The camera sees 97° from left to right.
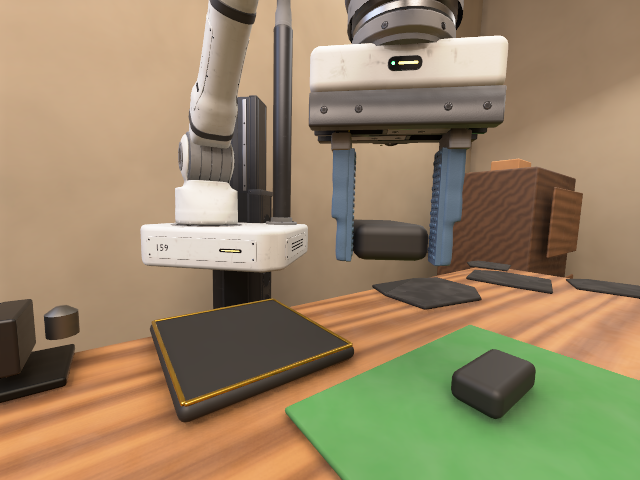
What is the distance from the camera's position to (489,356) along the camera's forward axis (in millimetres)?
295

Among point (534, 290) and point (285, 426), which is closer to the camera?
point (285, 426)

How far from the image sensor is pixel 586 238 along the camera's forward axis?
1766 mm

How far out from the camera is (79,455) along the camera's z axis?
0.679 ft

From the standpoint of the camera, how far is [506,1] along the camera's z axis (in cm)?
205.7

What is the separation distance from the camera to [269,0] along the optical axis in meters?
1.19

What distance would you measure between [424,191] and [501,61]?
194.3 cm

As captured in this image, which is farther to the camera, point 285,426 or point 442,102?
point 285,426

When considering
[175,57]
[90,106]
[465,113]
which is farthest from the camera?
[175,57]

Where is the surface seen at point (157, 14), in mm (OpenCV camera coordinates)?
(-556, -771, 965)

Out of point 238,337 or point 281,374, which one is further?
point 238,337

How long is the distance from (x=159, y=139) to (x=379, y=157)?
3.772 ft

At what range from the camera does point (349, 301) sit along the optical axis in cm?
57.3

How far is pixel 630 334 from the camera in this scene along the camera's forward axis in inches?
17.50

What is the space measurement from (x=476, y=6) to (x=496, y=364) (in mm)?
2835

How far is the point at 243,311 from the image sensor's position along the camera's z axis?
451 mm

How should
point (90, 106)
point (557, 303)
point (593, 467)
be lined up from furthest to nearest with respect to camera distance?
point (90, 106) > point (557, 303) > point (593, 467)

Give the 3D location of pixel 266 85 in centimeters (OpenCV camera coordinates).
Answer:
(-23.1, -66.7, 122.0)

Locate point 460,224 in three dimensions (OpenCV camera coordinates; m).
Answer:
(0.764, -0.084, 1.535)

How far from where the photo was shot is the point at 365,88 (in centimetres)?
16.6

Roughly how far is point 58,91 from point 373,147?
135.3cm

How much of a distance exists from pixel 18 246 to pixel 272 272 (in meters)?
0.84

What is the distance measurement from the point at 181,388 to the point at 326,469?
5.70 inches
